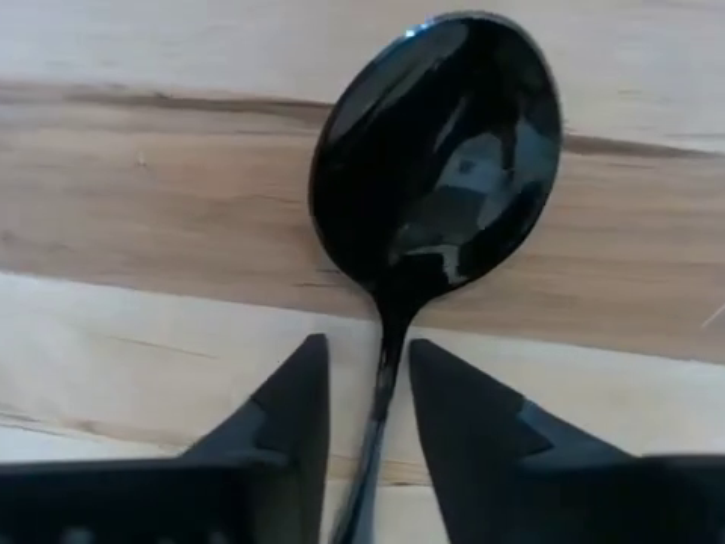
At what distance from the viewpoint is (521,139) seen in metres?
0.080

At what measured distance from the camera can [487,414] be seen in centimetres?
7.1

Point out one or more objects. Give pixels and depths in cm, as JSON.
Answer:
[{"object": "black spoon", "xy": [438, 151], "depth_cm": 8.0}]

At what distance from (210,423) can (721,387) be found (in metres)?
0.118

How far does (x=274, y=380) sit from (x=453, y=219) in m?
0.041

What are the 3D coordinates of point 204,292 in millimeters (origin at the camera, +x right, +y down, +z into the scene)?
(-33, 4, 101)

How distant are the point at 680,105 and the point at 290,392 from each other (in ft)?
0.252

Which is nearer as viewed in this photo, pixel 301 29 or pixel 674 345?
pixel 301 29

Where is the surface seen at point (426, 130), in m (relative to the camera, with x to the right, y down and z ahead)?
(0.010, -0.022, 0.078)

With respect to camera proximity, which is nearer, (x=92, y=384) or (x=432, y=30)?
(x=432, y=30)

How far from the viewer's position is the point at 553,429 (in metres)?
0.067

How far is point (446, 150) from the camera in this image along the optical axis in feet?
0.262

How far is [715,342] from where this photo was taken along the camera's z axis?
10.4 centimetres

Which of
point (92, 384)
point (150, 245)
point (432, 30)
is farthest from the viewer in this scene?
point (92, 384)

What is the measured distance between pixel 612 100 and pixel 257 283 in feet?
0.233

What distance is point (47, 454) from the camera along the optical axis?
0.130 m

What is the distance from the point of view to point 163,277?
100mm

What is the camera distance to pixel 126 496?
0.034 m
